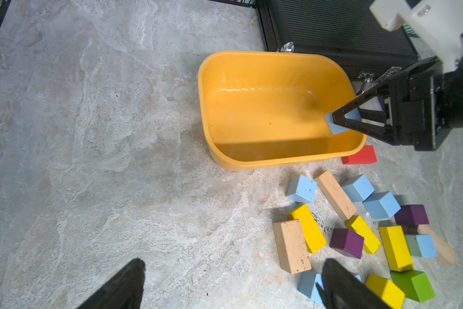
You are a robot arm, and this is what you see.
**Question:** Along the horizontal axis, is the end effector right of the blue cube at [357, 187]? Yes or no?
**Answer:** No

**Question:** which direction should the gripper slide sideways so it gets farther from the yellow bin at [268, 96]?
**Answer:** Left

